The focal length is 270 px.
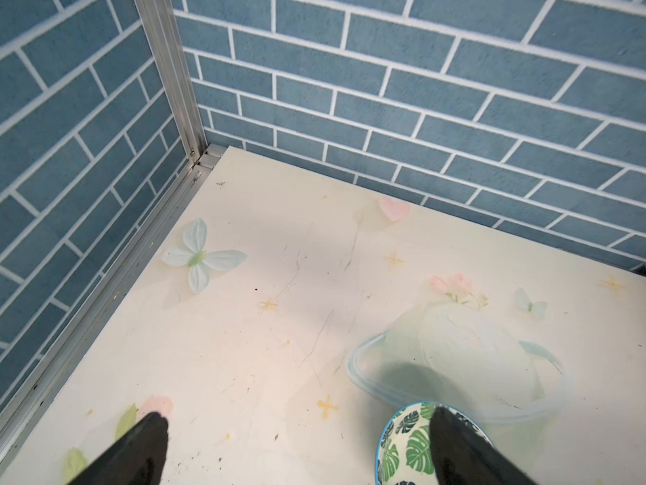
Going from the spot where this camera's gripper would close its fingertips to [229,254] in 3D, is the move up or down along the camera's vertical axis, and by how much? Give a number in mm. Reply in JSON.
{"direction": "up", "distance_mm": 38}

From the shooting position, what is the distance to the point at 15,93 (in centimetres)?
23.7

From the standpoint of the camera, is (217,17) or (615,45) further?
(217,17)

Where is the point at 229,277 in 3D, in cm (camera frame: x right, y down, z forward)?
(-13.0, 4.6, 36.1)

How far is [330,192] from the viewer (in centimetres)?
46.8

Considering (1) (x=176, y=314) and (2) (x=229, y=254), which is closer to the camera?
(1) (x=176, y=314)

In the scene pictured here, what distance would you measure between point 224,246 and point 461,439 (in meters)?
0.36

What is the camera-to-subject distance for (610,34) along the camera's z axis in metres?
0.30

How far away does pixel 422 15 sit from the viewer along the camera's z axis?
321 millimetres

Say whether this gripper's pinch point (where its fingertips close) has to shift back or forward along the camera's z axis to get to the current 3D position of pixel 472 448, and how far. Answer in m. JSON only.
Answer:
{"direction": "back", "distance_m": 0.020}

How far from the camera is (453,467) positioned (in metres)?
0.07

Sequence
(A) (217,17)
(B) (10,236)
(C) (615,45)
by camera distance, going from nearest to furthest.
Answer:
(B) (10,236) < (C) (615,45) < (A) (217,17)

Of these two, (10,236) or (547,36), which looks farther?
(547,36)

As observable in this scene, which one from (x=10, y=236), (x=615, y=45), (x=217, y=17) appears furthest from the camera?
(x=217, y=17)

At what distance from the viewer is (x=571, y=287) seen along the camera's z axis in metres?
0.44

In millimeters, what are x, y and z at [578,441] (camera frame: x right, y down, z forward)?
(291, 213, 330)

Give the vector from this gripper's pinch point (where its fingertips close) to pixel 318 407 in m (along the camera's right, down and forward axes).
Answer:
(0.003, 0.120, 0.207)

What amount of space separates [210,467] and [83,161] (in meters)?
0.37

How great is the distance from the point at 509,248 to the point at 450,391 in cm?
25.0

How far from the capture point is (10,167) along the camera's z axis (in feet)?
0.80

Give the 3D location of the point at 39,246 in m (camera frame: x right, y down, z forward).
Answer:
(-0.334, 0.004, 0.288)

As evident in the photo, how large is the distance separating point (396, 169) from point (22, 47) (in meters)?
0.47

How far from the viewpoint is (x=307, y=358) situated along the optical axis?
0.32 m

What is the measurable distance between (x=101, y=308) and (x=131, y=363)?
114 mm

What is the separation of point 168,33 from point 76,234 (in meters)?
0.29

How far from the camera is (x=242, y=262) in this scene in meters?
0.38

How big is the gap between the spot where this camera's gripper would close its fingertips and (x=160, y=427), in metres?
0.04
